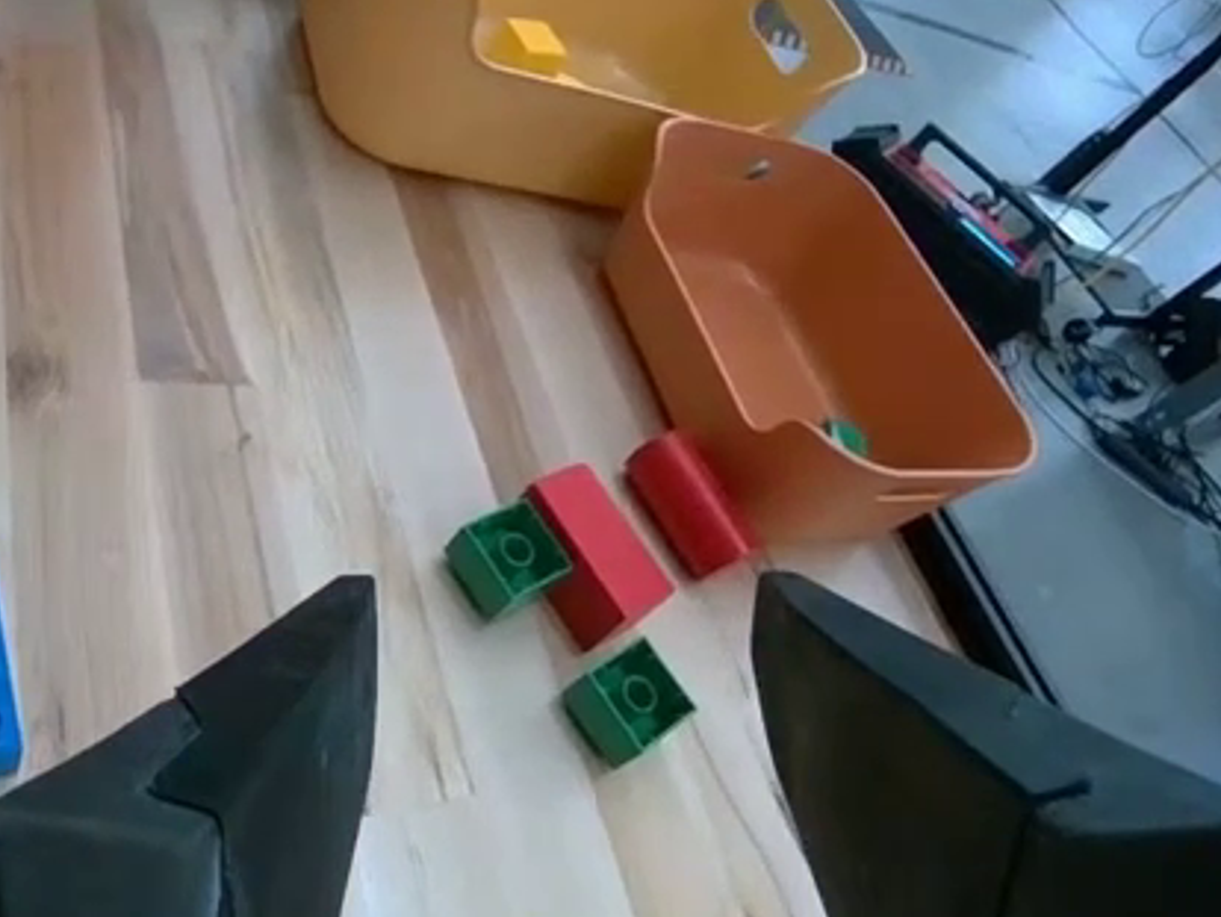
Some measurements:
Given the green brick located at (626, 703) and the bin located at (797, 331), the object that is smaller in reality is the green brick.
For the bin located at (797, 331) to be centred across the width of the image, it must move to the left.
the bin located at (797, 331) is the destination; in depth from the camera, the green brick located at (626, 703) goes farther
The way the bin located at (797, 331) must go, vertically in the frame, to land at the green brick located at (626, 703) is down.
